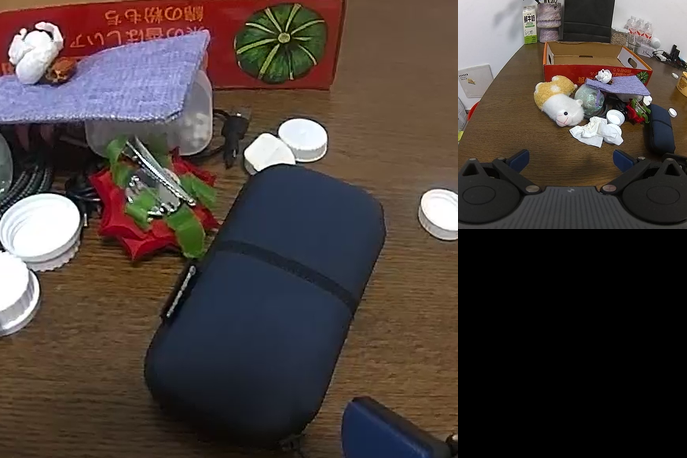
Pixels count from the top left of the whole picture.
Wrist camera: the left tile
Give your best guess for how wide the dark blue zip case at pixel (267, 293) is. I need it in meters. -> It's about 0.074 m across.
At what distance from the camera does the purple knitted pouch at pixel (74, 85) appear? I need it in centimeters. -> Depth: 27.8 cm.
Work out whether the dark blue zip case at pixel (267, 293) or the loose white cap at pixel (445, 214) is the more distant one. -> The loose white cap, I'd say.
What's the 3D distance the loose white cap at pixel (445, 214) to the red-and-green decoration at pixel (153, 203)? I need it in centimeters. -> Looks like 15.5 cm.
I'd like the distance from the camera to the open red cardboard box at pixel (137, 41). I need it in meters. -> That's 0.319 m.
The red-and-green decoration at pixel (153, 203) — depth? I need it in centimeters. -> Roughly 26.4 cm from the viewpoint.
